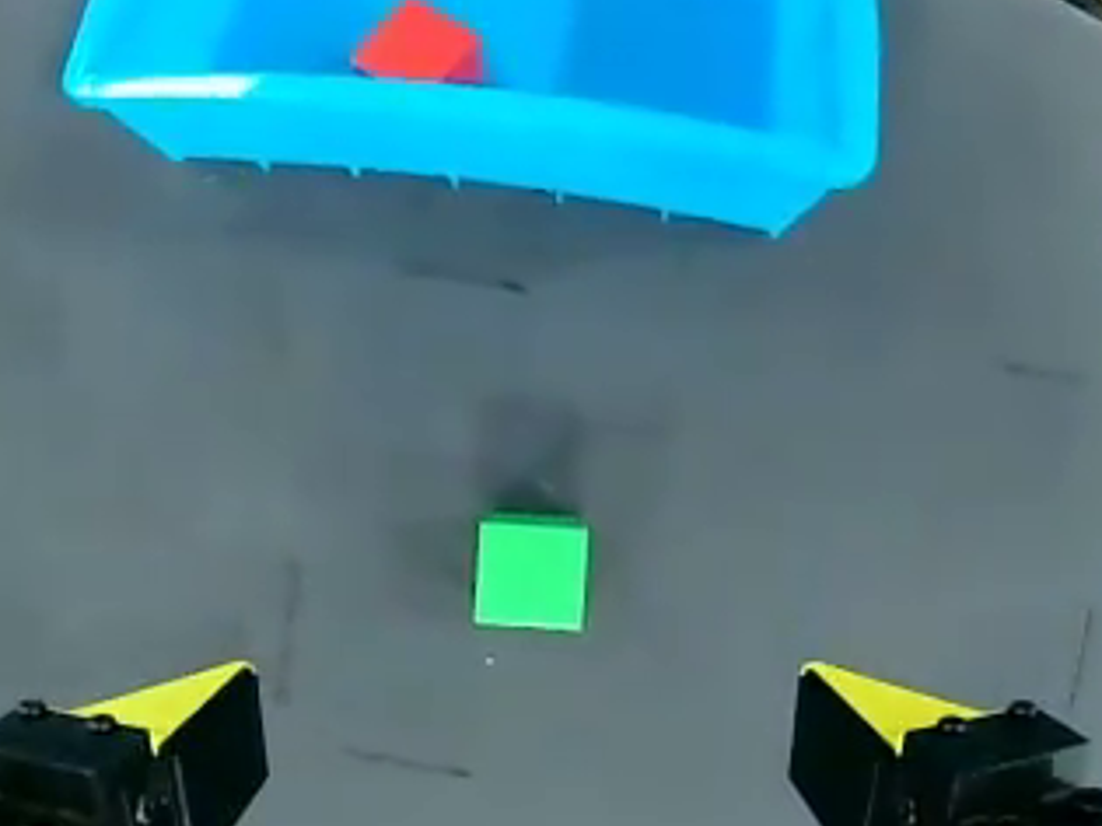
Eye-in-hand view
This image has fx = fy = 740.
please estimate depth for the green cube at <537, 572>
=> approximately 197 millimeters
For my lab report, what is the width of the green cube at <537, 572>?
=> approximately 31 millimeters
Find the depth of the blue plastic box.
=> approximately 204 millimeters
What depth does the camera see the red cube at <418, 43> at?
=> approximately 203 millimeters
